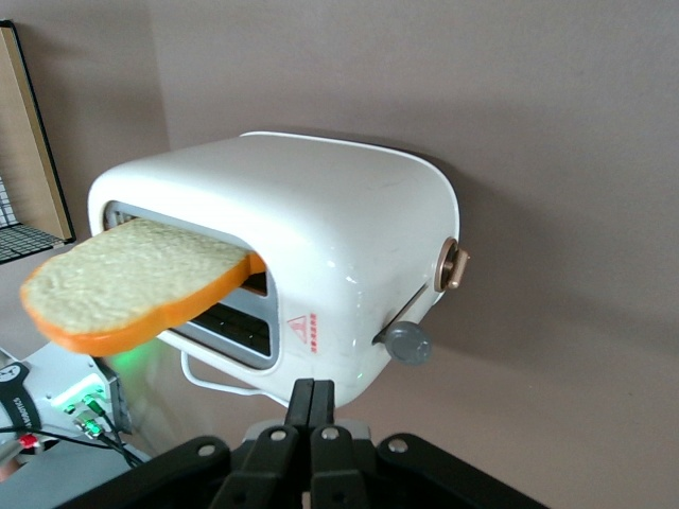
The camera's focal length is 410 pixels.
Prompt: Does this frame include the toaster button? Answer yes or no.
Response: Yes

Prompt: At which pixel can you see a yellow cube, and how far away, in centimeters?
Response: No yellow cube in view

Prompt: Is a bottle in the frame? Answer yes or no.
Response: No

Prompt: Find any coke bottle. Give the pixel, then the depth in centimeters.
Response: Not visible

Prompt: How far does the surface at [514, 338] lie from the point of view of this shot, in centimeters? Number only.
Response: 32.8

